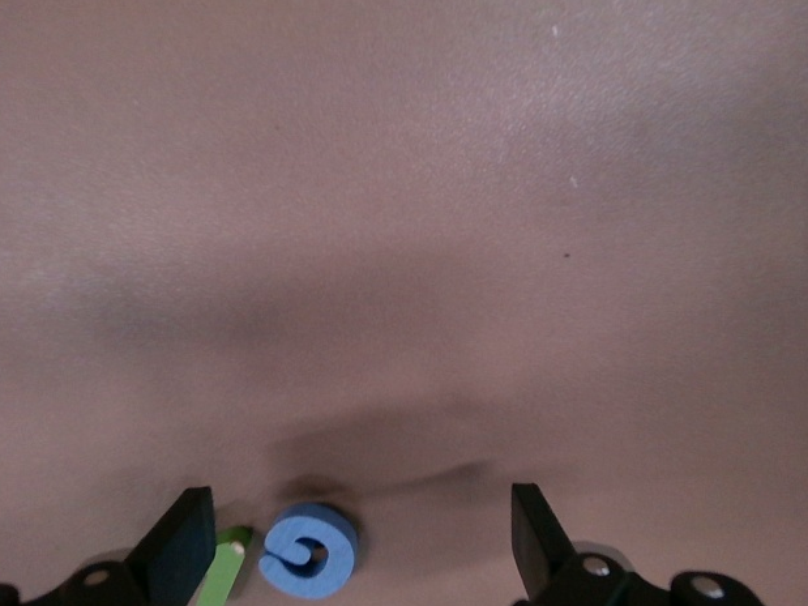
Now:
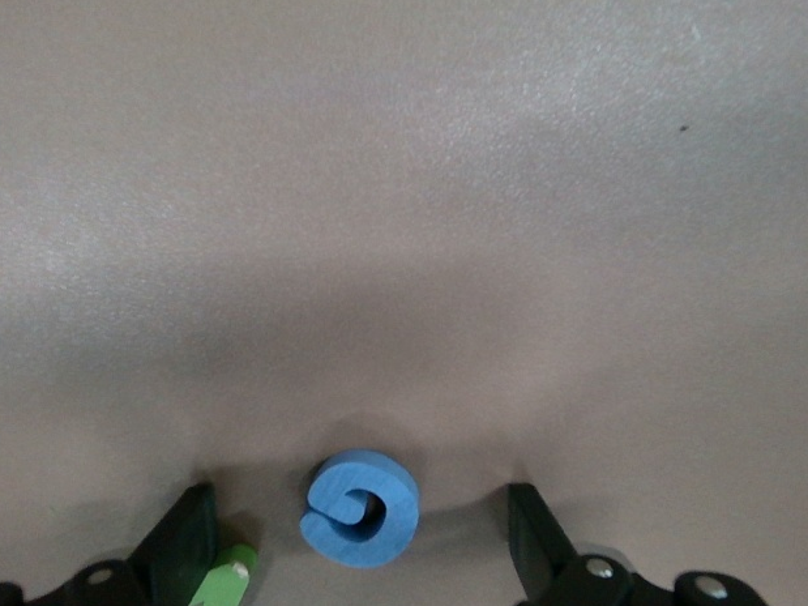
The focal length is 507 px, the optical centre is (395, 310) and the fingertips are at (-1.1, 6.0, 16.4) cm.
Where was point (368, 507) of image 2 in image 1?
[313, 552]
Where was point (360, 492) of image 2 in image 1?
[307, 540]
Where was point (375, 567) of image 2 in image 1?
[321, 598]
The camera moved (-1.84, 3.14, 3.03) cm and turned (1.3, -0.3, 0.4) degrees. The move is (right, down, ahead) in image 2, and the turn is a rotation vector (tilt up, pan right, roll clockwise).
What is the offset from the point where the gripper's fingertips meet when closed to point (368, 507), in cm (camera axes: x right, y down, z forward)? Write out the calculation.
Match in image 1: (313, 552)
Lens distortion: small
Corrected for the turn = (313, 552) rotated by (-1.3, 0.3, -0.4) degrees = (317, 567)
Shift in y = 567 − 507 = 60 px
Pixels from centre = 567 − 310 = 257 px
Depth = (focal length × move down − pixels from centre × move ahead) ÷ shift = (507 × 3.14 − 257 × 3.03) ÷ 60 = (1591.98 − 778.71) ÷ 60 = 813.27 ÷ 60 = 13.6 cm
Right of the camera = (x − centre x) × depth ÷ focal length = (368 − 395) × 13.6 ÷ 507 = -0.7 cm
Down from the camera = (y − centre y) × depth ÷ focal length = (507 − 310) × 13.6 ÷ 507 = 5.3 cm
Offset = (right, down, depth) − fingertips = (-0.7, 5.3, 13.6) − (-1.1, 6.0, 16.4) = (0.4, -0.7, -2.8) cm
Would the fingertips close on that exact spot? maybe
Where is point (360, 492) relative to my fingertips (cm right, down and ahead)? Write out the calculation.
Match in image 1: (307, 540)
Lens distortion: small
Corrected for the turn = (307, 540) rotated by (-1.3, 0.3, -0.4) degrees = (310, 554)
Shift in y = 554 − 492 = 62 px
Pixels from centre = 554 − 310 = 244 px
Depth = (focal length × move down − pixels from centre × move ahead) ÷ shift = (507 × 3.14 − 244 × 3.03) ÷ 62 = (1591.98 − 739.32) ÷ 62 = 852.66 ÷ 62 = 13.8 cm
Right of the camera = (x − centre x) × depth ÷ focal length = (360 − 395) × 13.8 ÷ 507 = -1.0 cm
Down from the camera = (y − centre y) × depth ÷ focal length = (492 − 310) × 13.8 ÷ 507 = 5.0 cm
Offset = (right, down, depth) − fingertips = (-1.0, 5.0, 13.8) − (-1.1, 6.0, 16.4) = (0.1, -1.0, -2.6) cm
Would the fingertips close on that exact spot? maybe
